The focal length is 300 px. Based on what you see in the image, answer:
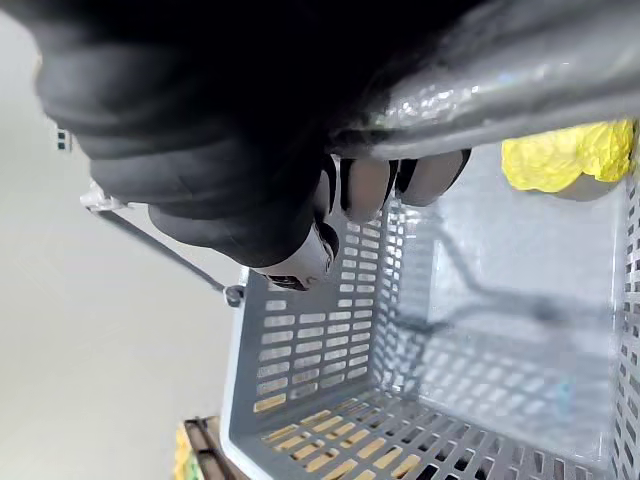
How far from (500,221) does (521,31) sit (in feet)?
0.92

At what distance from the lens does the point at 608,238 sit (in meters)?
0.23

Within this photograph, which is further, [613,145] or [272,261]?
[613,145]

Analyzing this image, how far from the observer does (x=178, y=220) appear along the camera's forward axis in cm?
7.3

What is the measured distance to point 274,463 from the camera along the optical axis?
8.98 inches

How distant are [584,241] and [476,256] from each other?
0.08 m

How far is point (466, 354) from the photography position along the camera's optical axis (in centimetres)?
29.7

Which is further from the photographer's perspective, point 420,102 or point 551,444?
point 551,444

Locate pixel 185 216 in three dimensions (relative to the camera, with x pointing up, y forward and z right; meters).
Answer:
(0.008, 0.069, -0.029)

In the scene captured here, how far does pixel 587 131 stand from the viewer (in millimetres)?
202

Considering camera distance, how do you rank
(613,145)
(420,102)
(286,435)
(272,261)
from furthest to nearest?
(286,435) > (613,145) > (272,261) > (420,102)

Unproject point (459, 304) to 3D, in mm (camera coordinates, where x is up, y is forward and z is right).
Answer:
(-55, 307, 150)

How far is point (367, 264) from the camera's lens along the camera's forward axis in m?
0.36

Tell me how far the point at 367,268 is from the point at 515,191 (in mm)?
165

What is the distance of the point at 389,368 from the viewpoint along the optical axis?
0.34 m

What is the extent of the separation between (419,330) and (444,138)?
30.0 centimetres

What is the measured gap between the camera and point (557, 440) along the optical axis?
0.24 metres

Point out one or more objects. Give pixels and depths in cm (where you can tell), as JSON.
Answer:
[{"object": "handle", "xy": [531, 75], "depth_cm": 4.9}, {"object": "yellow vegetable", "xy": [565, 155]}]
